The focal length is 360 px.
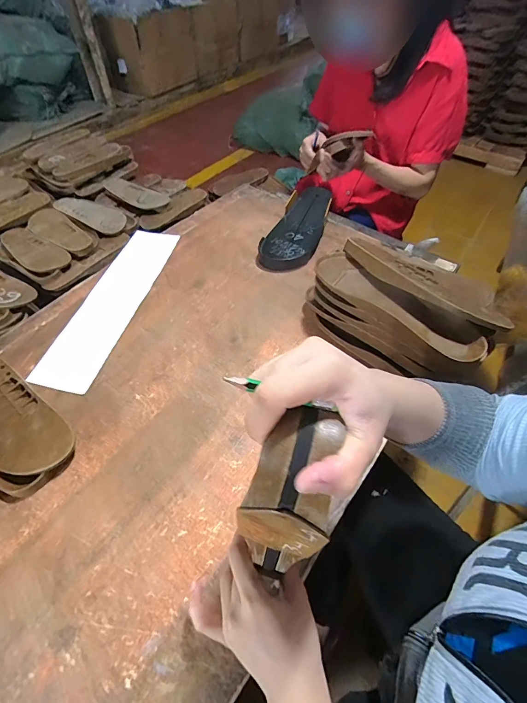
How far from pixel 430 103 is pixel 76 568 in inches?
46.05

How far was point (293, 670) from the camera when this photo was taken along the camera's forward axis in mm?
289

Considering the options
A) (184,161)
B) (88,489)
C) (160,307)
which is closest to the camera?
(88,489)

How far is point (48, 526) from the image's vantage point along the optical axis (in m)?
0.425

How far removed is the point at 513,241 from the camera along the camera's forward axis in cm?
87.5

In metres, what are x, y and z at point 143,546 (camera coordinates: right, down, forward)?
(-0.140, 0.227, 0.414)

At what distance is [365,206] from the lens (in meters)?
1.063

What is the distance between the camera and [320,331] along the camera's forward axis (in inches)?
24.19

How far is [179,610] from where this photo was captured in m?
0.378

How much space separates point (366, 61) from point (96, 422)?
95.9 centimetres

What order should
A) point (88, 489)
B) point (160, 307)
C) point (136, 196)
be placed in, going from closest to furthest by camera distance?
1. point (88, 489)
2. point (160, 307)
3. point (136, 196)

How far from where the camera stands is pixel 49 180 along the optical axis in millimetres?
1171

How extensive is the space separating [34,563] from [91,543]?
0.206ft

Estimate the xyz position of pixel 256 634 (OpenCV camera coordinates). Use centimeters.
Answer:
(-0.6, 23.2, 29.2)

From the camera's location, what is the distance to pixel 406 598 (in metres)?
0.518

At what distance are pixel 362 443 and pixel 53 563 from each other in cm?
40.2

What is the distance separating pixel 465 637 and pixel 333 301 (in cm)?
41.0

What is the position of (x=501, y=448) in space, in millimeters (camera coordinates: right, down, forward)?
(218, 89, 326)

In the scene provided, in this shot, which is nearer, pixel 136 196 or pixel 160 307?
pixel 160 307

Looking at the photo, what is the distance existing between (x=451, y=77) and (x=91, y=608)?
3.846 ft

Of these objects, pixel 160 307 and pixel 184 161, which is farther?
pixel 184 161

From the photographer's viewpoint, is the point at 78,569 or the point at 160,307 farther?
the point at 160,307

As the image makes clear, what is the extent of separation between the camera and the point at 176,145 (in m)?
2.224
